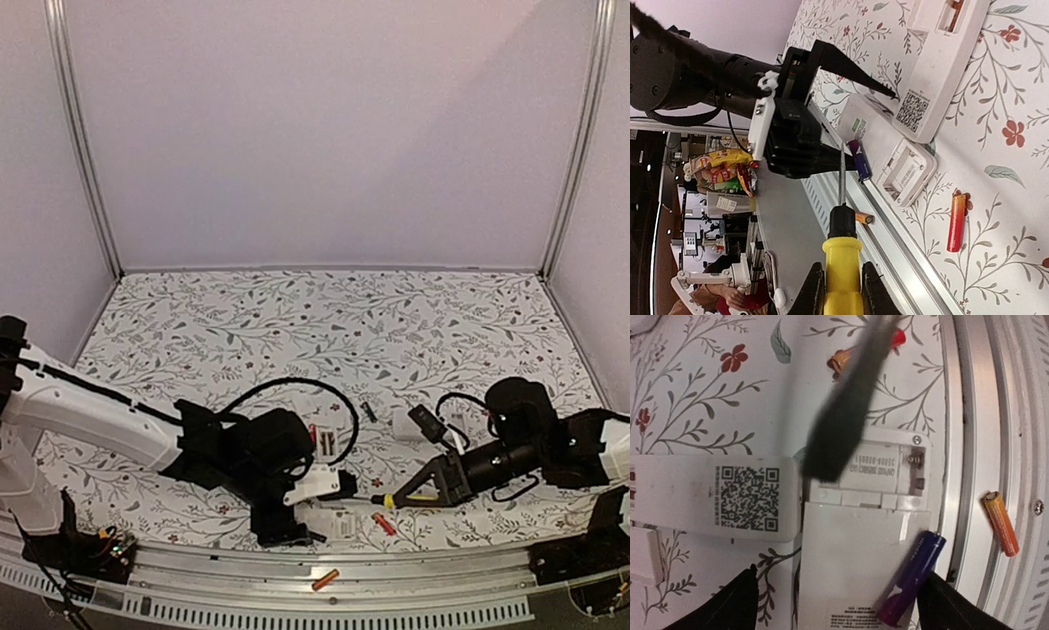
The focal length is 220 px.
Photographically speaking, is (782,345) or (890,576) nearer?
(890,576)

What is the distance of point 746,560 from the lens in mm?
103

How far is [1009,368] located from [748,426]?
0.557 ft

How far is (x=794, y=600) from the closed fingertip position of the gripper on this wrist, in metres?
0.030

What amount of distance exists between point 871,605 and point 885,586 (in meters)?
0.011

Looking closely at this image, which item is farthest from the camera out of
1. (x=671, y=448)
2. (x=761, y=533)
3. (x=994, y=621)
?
(x=671, y=448)

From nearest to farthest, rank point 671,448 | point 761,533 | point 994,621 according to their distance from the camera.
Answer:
point 994,621
point 761,533
point 671,448

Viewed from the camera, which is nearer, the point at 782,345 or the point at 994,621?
the point at 994,621

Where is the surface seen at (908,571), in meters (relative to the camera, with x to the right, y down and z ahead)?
(0.029, 0.042, 0.082)

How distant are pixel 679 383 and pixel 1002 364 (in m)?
0.209

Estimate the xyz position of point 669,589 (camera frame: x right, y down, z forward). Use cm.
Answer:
(-10.7, 7.6, 10.0)

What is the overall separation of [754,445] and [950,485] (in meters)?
0.103

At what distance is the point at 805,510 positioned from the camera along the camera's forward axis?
3.49 inches

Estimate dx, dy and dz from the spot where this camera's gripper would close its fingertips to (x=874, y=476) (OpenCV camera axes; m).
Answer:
(0.017, -0.049, 0.013)

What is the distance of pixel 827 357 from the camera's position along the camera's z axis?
10.9cm

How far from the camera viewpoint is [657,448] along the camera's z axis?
10.4 centimetres

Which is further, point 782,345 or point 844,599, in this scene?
point 782,345

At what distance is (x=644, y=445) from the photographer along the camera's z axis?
103mm

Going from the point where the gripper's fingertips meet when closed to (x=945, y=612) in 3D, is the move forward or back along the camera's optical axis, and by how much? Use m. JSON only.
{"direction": "back", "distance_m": 0.029}

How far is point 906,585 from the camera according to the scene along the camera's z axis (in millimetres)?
80

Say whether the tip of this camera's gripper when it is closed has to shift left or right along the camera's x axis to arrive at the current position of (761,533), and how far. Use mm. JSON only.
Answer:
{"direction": "left", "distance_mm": 31}

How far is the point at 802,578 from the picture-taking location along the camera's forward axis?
8.7cm

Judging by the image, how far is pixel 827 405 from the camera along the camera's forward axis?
10.7cm

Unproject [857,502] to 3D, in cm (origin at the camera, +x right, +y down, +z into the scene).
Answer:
(0.8, 1.3, 9.1)

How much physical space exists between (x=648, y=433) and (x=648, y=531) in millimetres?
61

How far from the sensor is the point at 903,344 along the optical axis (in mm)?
110

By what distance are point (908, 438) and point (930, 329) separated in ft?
0.246
